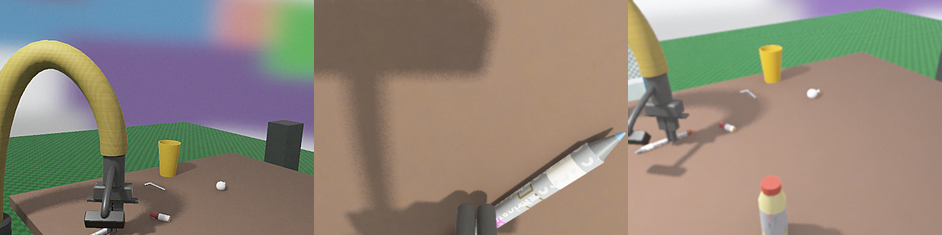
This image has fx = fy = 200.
### Distance of the marker at [555, 178] from the lens?
10.2 centimetres

### Straight-line distance, the spot at pixel [608, 197] to the marker at [555, 178]?
5.2 centimetres

### Distance of the spot at pixel [608, 197] from the lens?
12.4 centimetres

### Which has the larger depth value, the spot at pixel [323, 55] or the spot at pixel [503, 188]?
the spot at pixel [503, 188]

### How far off is the spot at pixel [383, 190] from the spot at pixel [331, 224]?
6.4 centimetres

### If I drew a straight line from the spot at pixel [557, 153] to the spot at pixel [397, 106], how long would it be?
8.6 centimetres

### Less than 6 centimetres from the camera: is that where the spot at pixel [557, 153] is? Yes or no?
no

### So how far away from us is the spot at pixel [331, 224] in this picture?
15.1 centimetres

